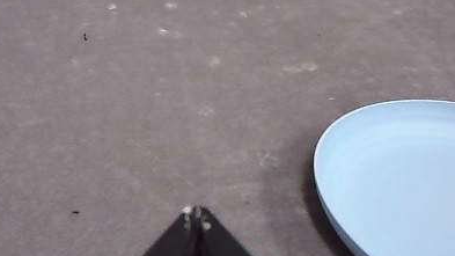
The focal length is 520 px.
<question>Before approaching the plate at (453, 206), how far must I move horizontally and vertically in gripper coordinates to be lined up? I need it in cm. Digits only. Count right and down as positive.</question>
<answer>15.3, 8.7</answer>
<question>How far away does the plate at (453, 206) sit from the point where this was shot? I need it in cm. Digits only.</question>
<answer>31.6</answer>
